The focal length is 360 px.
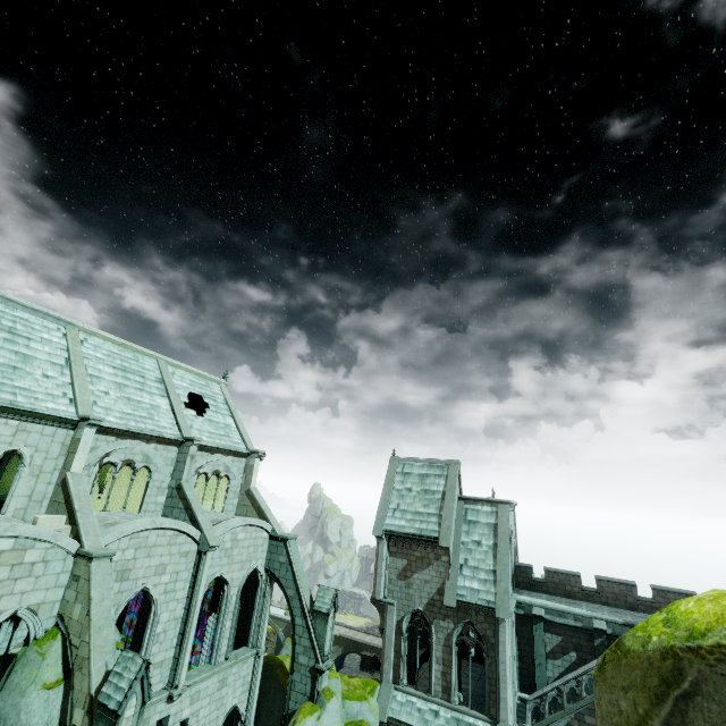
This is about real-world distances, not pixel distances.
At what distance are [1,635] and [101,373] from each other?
63.3 ft

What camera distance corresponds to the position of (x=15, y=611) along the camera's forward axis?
40.3 feet

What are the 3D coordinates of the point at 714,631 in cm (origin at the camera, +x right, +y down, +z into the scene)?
(395, 302, 409)

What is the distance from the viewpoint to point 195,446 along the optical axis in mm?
21891

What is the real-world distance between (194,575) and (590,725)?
21.9m

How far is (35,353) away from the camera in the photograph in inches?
708

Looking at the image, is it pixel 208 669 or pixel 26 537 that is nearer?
pixel 26 537

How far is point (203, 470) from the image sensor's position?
23.5m

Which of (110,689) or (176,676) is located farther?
(176,676)

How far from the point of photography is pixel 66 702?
12141 mm

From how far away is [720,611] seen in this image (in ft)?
13.9

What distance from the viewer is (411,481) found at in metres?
27.7

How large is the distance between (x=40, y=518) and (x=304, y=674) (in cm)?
1564

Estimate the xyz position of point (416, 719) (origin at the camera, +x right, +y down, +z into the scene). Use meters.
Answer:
(3.11, 20.56, 20.92)

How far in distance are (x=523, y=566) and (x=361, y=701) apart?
14.5m

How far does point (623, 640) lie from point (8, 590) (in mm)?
17428

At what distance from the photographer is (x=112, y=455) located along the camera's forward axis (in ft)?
61.2

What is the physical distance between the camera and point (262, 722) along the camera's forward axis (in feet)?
68.8

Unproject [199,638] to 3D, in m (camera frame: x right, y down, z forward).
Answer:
(-24.03, 40.33, 53.22)

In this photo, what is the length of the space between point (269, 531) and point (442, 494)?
12194mm

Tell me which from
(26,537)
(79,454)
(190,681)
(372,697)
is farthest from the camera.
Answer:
(372,697)

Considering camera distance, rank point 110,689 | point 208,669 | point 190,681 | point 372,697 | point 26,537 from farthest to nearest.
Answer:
point 372,697, point 208,669, point 190,681, point 26,537, point 110,689
